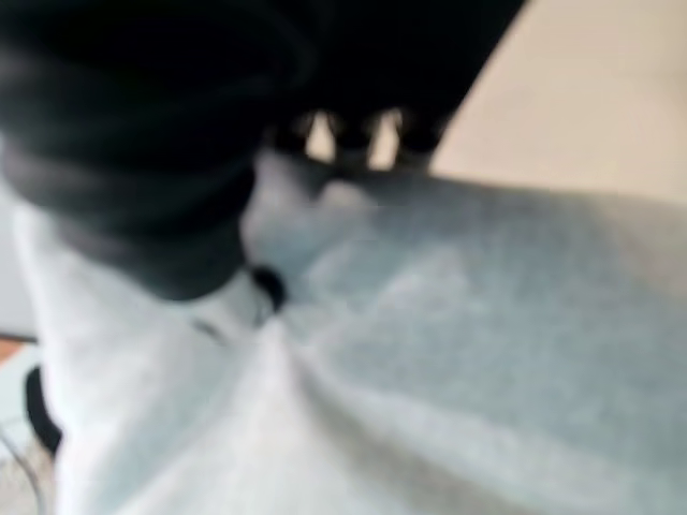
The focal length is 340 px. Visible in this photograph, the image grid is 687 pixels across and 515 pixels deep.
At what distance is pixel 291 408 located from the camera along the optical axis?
108mm

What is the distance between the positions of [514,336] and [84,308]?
15.4 centimetres

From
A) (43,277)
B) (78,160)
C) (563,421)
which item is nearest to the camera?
(78,160)

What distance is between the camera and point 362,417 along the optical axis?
0.105 meters

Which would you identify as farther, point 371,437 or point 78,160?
point 371,437

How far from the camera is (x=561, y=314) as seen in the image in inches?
4.05

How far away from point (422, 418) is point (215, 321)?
0.071 metres

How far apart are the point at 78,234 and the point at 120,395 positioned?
0.067 meters

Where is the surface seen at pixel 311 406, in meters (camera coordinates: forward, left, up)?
(0.107, 0.005, -0.042)

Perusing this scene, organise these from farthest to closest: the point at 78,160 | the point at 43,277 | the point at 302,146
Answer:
1. the point at 302,146
2. the point at 43,277
3. the point at 78,160

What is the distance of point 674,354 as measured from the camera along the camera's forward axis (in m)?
0.095

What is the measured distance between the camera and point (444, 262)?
11.2cm

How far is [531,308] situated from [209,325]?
104 millimetres

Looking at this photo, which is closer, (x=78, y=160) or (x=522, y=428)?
(x=78, y=160)

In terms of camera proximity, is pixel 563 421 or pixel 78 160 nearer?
pixel 78 160

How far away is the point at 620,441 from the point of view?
8.8 cm

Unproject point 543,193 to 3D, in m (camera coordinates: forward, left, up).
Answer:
(0.117, -0.075, 0.028)

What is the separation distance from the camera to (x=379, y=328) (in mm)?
109

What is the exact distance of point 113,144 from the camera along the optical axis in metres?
0.065

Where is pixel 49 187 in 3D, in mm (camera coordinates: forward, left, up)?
(71, 58, 18)

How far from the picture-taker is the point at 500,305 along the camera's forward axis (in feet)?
0.348

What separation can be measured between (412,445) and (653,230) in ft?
0.395

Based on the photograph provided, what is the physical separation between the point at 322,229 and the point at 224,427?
0.252 ft
